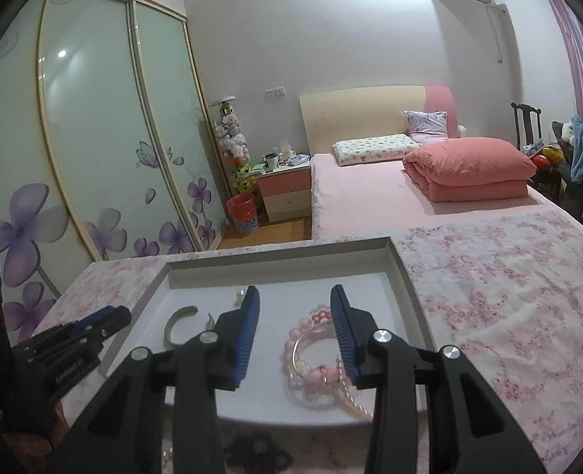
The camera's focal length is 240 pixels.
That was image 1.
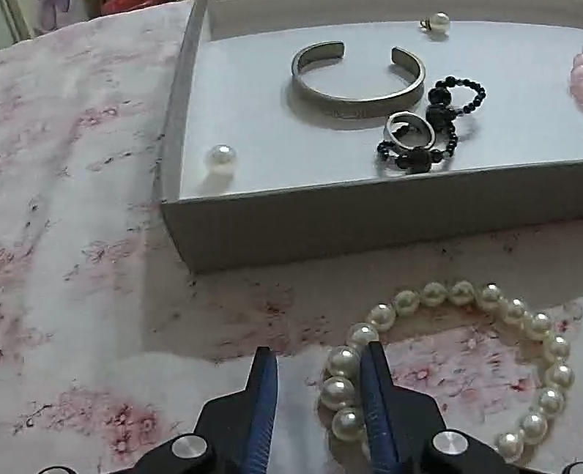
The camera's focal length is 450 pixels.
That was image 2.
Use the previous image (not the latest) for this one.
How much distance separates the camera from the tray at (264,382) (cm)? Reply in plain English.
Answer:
The tray at (264,382) is at a depth of 18.0 cm.
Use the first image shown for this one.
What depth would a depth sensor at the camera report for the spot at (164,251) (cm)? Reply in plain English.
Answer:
The depth of the spot at (164,251) is 133.1 cm.
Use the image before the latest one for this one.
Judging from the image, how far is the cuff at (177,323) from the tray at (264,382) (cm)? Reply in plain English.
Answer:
The Euclidean distance from the cuff at (177,323) to the tray at (264,382) measures 14.5 cm.
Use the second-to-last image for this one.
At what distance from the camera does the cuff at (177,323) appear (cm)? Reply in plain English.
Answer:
The camera depth at the cuff at (177,323) is 26.0 cm.
